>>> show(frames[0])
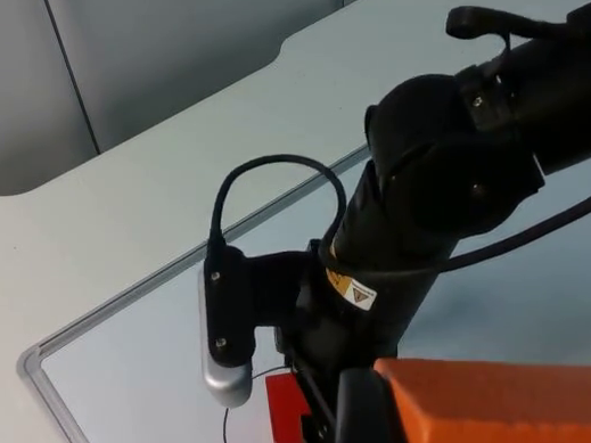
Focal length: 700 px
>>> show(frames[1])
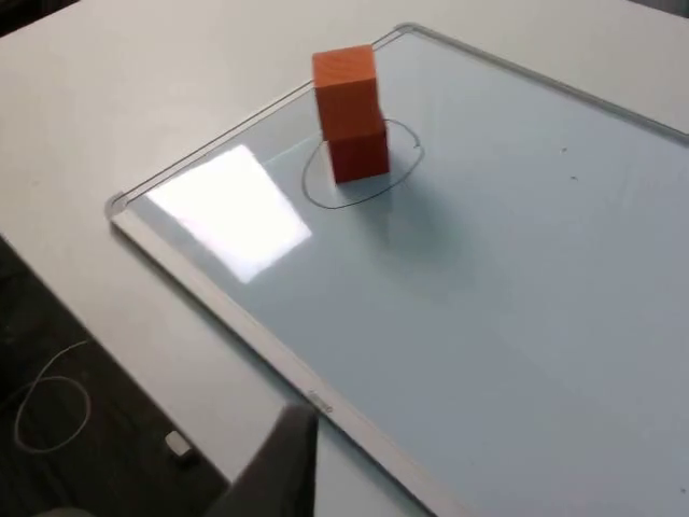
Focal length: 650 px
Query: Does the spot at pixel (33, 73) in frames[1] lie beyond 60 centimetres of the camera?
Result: yes
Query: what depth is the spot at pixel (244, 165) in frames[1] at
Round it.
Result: 61 centimetres
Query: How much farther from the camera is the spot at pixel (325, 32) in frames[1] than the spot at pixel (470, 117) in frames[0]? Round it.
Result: 46 centimetres
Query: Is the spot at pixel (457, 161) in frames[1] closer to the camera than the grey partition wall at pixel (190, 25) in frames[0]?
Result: yes
